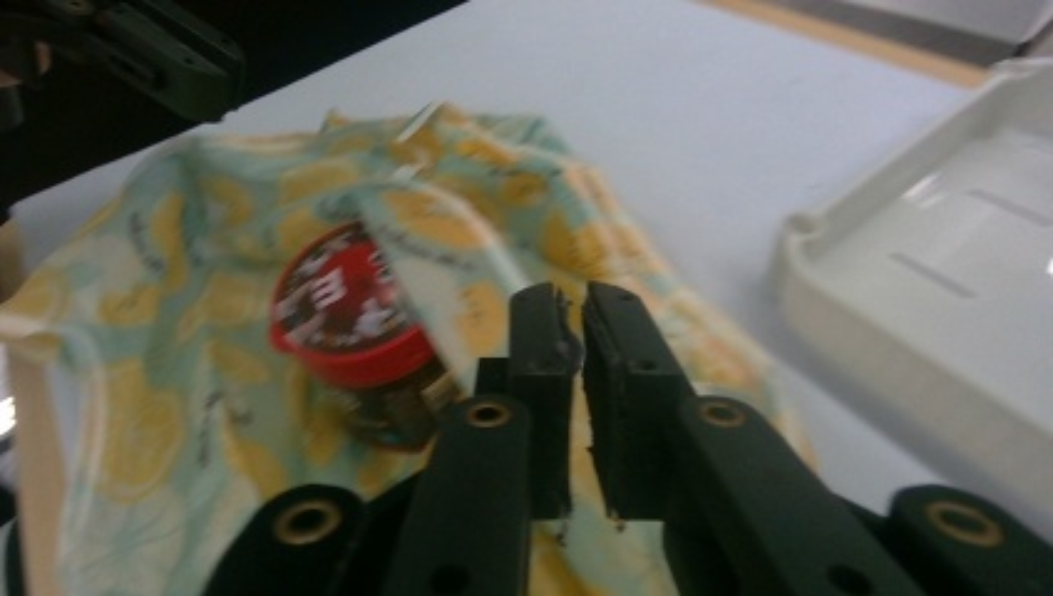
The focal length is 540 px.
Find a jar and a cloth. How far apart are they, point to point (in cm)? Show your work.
Jar: pixel (346, 326), depth ≈ 17.3 cm
Cloth: pixel (170, 348), depth ≈ 24.2 cm
Gap in the image plane ≈ 10.4 cm
Depth gap = 24.2 − 17.3 = 6.9 cm
Distance = √(gap in the image plane² + depth gap²) = √(10.4² + 6.9²) = 12.5 cm
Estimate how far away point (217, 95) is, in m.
0.204
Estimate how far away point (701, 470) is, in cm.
6.1
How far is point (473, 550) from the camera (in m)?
0.049
